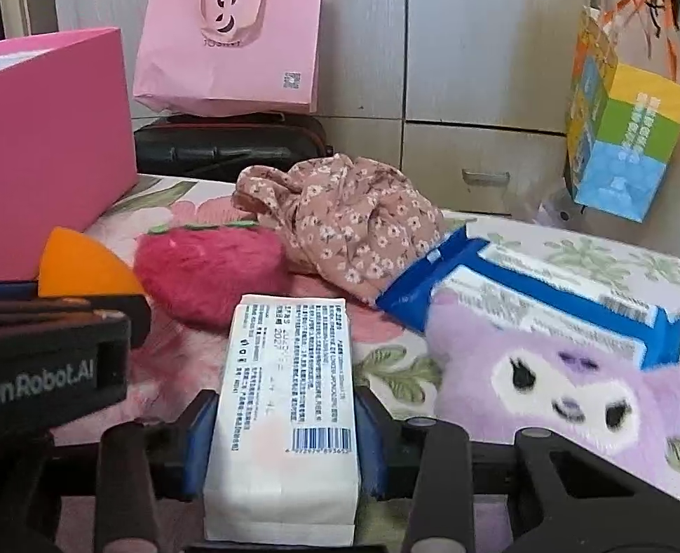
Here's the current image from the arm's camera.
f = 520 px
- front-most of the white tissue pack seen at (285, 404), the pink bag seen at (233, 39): white tissue pack
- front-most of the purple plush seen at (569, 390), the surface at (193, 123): purple plush seen at (569, 390)
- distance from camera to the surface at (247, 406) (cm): 13
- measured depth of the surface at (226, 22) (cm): 78
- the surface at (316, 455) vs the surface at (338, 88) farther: surface at (338, 88)
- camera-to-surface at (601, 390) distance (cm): 14
